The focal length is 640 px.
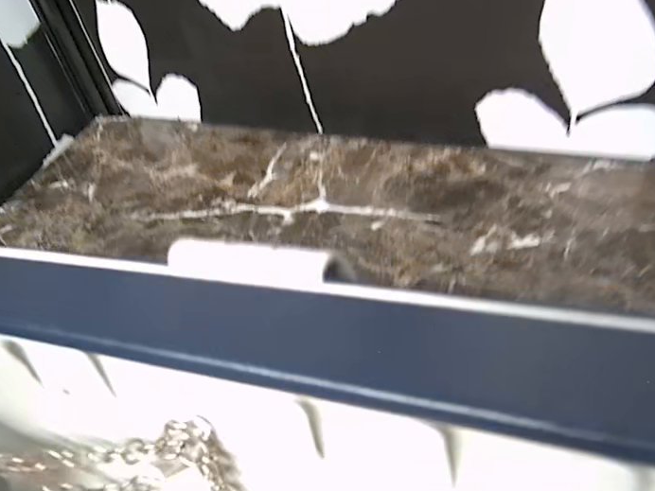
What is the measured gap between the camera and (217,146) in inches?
24.47

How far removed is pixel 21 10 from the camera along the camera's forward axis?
0.671 meters

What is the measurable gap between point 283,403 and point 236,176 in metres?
0.466

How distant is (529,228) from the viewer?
1.442ft

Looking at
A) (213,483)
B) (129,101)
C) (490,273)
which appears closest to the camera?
(213,483)

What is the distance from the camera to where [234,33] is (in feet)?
1.985

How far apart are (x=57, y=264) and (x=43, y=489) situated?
0.084m

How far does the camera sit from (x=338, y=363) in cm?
10.3

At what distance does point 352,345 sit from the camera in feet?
0.345

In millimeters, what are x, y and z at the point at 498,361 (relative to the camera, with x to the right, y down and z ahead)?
(25, 17, 97)

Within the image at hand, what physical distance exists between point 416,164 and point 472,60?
0.081 m

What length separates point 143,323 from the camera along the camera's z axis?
0.395ft

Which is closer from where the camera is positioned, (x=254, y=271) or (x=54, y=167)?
(x=254, y=271)

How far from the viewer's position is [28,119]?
69.4 centimetres

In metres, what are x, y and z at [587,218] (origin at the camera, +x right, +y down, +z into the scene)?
(0.165, -0.014, 0.436)

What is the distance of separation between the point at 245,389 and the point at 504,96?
1.429 ft

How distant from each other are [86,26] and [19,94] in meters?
0.103

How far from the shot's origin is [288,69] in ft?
1.971

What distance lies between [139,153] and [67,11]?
184 mm

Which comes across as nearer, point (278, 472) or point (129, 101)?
point (278, 472)

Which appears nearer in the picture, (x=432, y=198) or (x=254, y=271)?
(x=254, y=271)

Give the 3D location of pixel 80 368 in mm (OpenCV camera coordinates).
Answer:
(-60, 28, 146)

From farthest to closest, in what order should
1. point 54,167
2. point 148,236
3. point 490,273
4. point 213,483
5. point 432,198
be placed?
point 54,167 → point 148,236 → point 432,198 → point 490,273 → point 213,483
